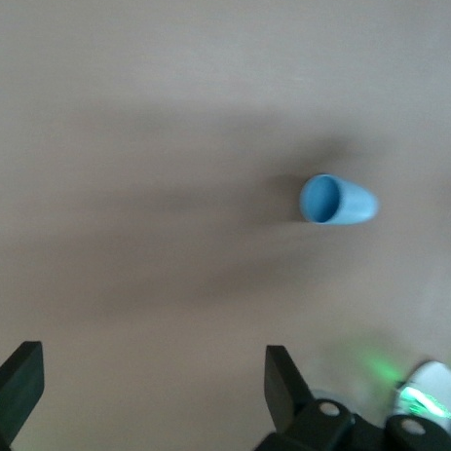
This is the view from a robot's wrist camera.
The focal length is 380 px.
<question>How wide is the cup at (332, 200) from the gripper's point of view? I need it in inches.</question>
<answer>2.8 in</answer>
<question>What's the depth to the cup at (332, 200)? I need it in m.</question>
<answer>I'd estimate 0.622 m.</answer>
